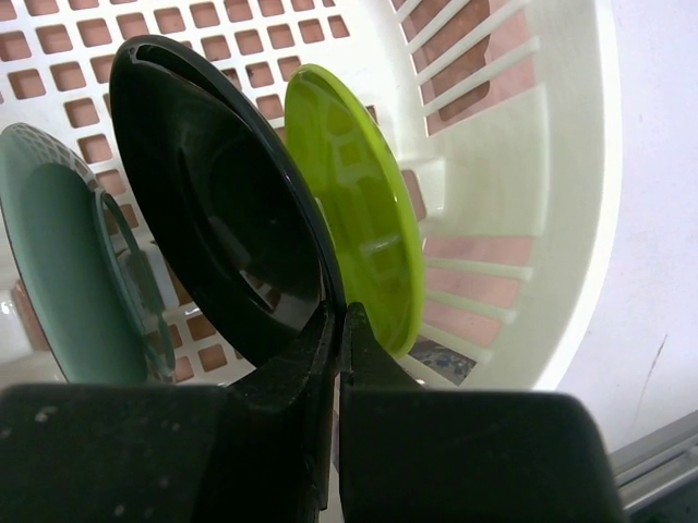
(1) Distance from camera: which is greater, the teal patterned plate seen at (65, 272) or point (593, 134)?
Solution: Point (593, 134).
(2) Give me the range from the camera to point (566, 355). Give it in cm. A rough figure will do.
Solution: About 17 centimetres.
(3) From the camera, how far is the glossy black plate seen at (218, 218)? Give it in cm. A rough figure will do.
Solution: About 19 centimetres.
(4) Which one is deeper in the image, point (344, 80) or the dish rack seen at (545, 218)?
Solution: Point (344, 80).
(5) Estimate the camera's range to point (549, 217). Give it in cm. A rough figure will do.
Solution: About 20 centimetres.
